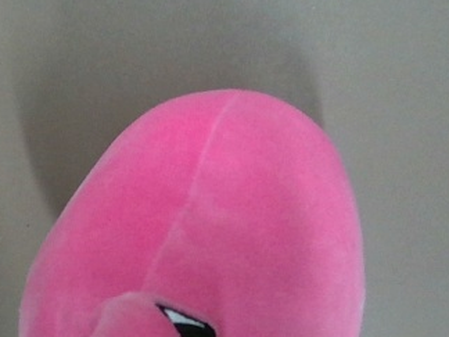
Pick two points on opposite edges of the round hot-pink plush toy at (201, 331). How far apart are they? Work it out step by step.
True span ≈ 12.4 cm
Opposite edges: (20, 331), (358, 331)
Apparent span = 358 - 20 = 338 px
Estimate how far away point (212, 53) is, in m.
0.257
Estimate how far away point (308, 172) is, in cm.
19.5
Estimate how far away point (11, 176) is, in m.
0.289
